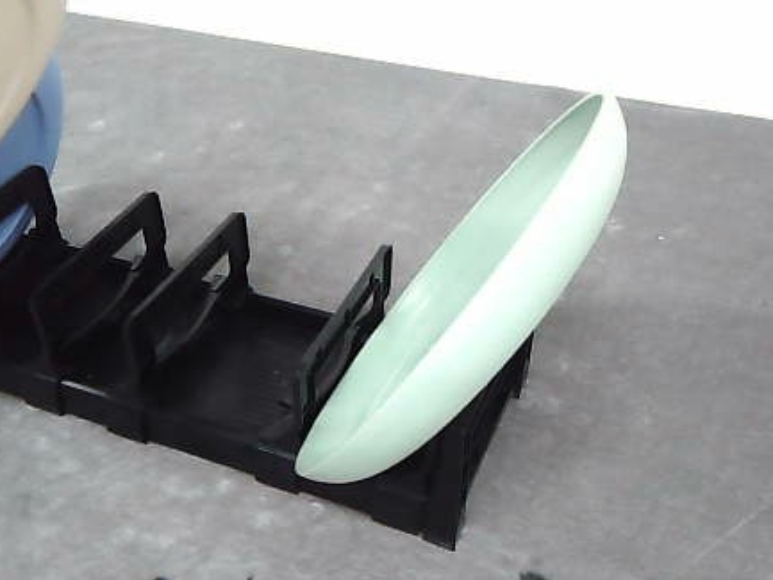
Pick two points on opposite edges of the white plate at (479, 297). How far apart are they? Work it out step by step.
Real size: about 16.3 cm
Opposite edges: (328, 481), (622, 122)
Size in pixels = sqrt((622 - 328)^2 + (481 - 122)^2) = 464 px
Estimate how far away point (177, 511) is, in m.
0.386
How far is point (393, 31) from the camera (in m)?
0.717
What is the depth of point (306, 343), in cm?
45.9
